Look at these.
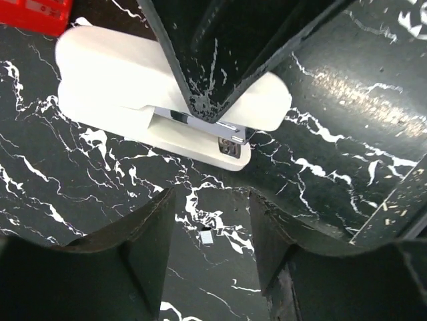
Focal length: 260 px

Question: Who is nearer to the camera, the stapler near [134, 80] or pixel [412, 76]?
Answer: The stapler near [134, 80]

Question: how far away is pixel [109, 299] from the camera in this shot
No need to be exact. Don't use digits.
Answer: Sixty-two millimetres

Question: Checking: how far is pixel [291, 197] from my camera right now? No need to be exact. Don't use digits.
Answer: Two hundred fifty-six millimetres

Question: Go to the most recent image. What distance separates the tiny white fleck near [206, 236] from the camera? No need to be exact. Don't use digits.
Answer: Two hundred eighty-three millimetres

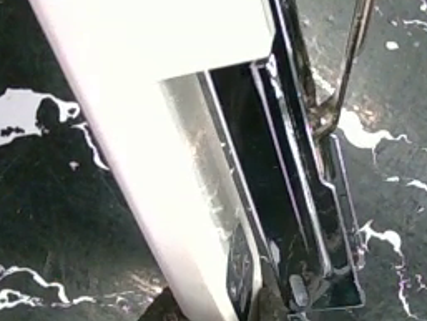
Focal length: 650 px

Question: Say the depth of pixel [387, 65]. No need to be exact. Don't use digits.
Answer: Two hundred twenty-four millimetres

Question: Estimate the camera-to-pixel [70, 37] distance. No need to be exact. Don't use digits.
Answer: Eighty-five millimetres

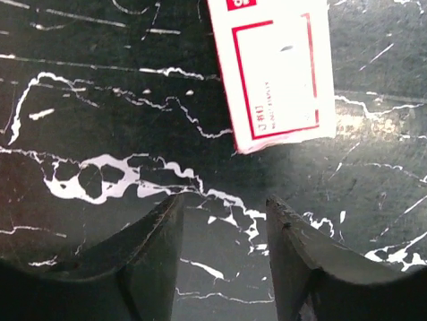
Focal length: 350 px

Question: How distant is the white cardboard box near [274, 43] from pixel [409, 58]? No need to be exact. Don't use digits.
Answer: Fifty-five millimetres

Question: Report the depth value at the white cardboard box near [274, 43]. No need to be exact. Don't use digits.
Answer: One hundred nineteen millimetres

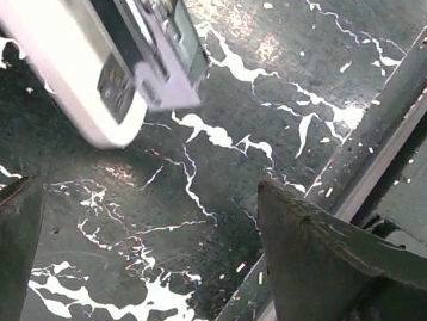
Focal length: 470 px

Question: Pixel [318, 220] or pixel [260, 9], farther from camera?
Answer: Pixel [260, 9]

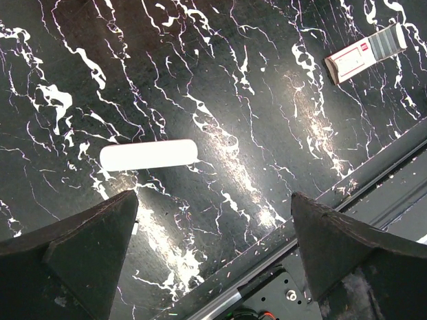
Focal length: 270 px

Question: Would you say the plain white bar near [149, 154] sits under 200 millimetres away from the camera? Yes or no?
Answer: No

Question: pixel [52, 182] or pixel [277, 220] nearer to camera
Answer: Pixel [52, 182]

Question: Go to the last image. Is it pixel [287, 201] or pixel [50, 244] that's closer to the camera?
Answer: Pixel [50, 244]

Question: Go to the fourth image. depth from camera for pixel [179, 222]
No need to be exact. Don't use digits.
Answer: Two hundred thirty-six millimetres

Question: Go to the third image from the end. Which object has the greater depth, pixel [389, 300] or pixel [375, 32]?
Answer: Pixel [375, 32]

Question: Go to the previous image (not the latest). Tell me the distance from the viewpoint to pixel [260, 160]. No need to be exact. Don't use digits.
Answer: Two hundred forty-one millimetres

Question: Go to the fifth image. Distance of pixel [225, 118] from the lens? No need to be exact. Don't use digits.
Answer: Three hundred fifty-one millimetres

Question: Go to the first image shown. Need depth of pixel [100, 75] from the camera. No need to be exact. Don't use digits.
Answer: One hundred five millimetres

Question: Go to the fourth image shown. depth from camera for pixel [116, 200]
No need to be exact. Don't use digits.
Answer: Two hundred nineteen millimetres

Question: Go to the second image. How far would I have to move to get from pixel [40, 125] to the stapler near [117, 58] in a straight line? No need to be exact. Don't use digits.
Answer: One hundred sixteen millimetres

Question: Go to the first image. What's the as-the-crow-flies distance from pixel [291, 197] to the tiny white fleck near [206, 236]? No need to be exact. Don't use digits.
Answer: One hundred millimetres

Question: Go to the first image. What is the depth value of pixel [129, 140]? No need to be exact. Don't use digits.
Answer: Two hundred ninety-six millimetres

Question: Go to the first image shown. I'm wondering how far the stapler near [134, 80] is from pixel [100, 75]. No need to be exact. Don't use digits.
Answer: Thirteen millimetres

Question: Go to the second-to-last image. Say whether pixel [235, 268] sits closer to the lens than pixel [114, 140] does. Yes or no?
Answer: No

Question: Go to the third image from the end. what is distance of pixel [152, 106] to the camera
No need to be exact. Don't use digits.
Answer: One hundred forty-three millimetres

